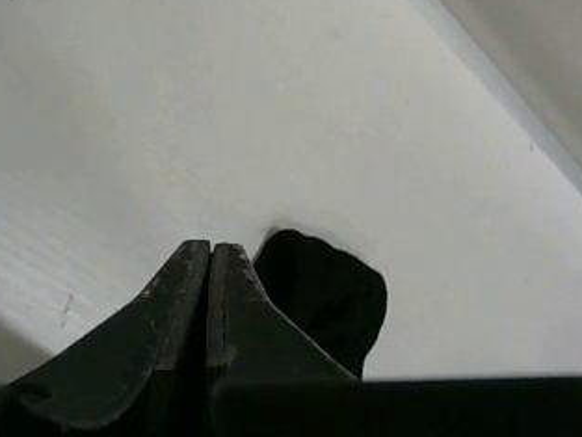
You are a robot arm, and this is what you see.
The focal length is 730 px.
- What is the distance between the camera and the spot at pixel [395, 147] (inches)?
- approx. 15.5 inches
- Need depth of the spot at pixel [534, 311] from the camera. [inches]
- approx. 18.2 inches
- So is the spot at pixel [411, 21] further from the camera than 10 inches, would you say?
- yep
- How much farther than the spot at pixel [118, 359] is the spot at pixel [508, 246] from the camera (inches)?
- approx. 14.4 inches
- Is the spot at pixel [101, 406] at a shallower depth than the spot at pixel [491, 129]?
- yep
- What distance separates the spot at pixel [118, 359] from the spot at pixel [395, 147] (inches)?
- approx. 12.7 inches
